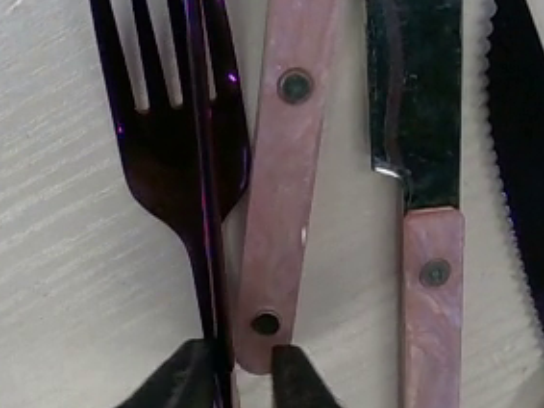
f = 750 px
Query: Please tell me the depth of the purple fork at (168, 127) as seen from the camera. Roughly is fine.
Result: 13 cm
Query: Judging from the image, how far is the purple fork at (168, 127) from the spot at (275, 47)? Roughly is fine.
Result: 2 cm
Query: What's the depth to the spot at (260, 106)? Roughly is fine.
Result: 13 cm
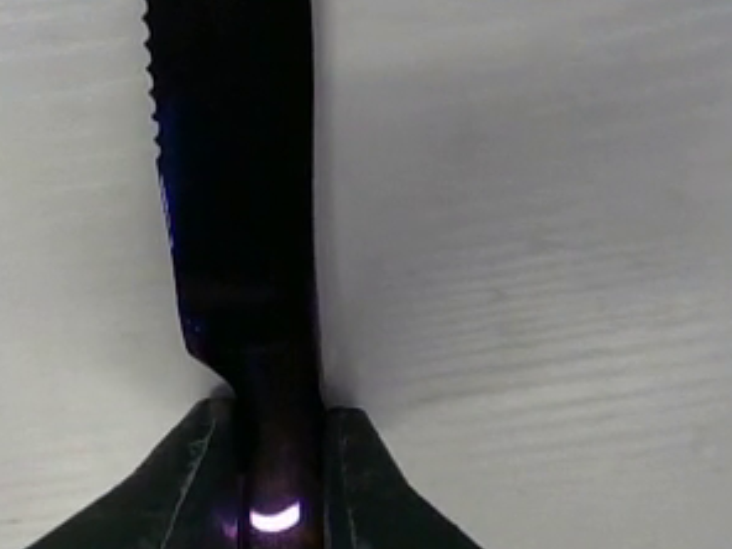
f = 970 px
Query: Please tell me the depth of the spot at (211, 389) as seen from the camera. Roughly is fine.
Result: 14 cm
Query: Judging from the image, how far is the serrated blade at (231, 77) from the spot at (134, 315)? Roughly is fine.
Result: 4 cm
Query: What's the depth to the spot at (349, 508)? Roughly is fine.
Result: 10 cm
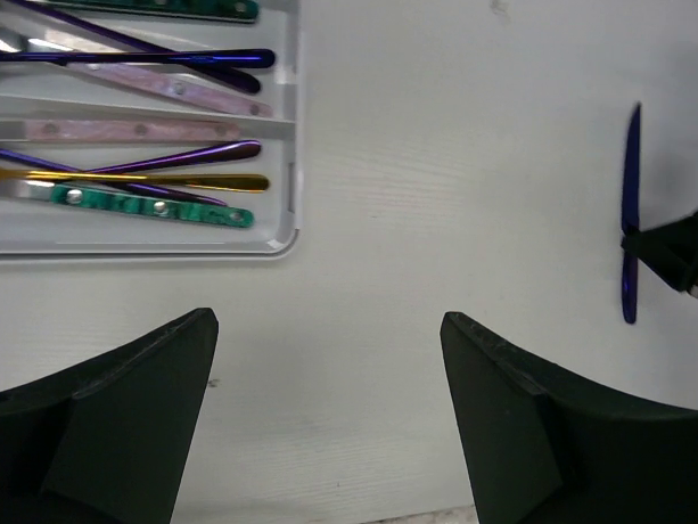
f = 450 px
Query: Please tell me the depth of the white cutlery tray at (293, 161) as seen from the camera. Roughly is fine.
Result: 30 cm
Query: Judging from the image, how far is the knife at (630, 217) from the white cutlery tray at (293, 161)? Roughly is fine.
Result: 33 cm
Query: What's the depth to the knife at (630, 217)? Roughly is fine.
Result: 42 cm
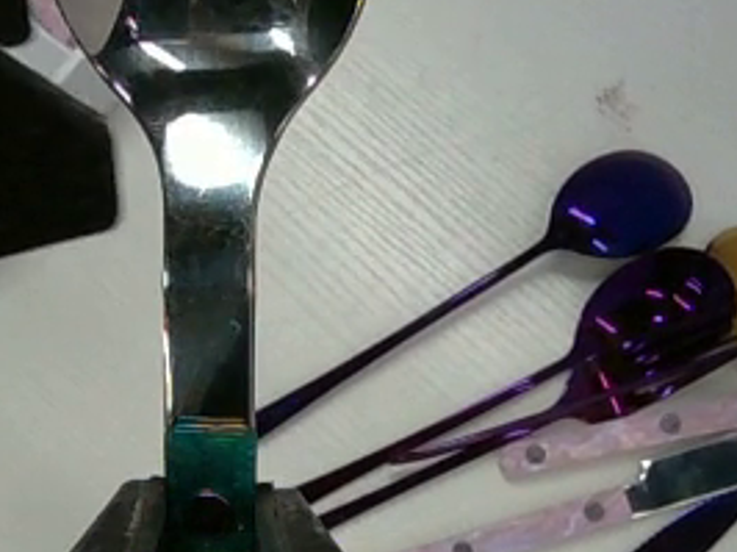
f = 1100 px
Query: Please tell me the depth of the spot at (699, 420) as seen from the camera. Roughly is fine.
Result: 38 cm
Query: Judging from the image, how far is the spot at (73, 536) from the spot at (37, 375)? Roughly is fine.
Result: 6 cm
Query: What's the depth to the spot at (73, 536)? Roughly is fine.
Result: 39 cm
